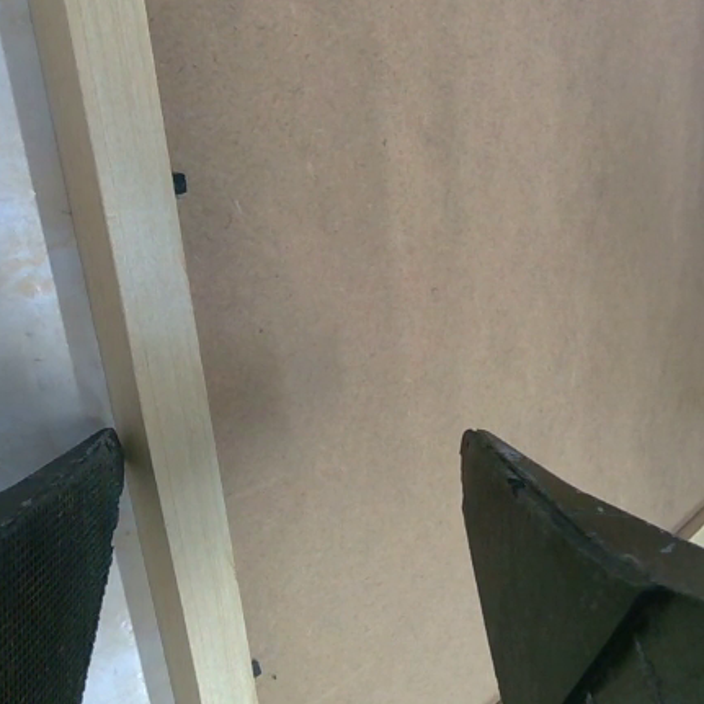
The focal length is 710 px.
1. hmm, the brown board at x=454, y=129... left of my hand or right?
The brown board at x=454, y=129? right.
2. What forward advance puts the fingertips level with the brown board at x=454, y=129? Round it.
4 inches or so.
